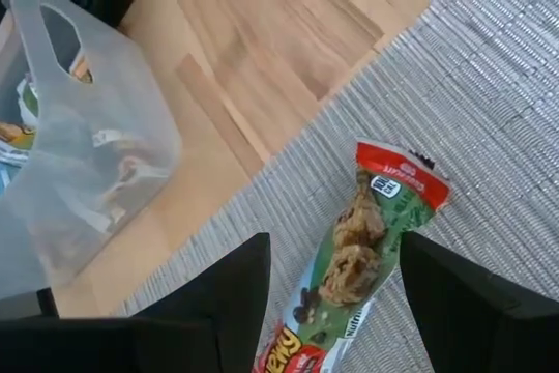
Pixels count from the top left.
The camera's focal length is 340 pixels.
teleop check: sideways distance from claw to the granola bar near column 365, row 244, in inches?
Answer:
Right 0.5 inches
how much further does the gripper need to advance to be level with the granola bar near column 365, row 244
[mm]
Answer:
Around 17 millimetres
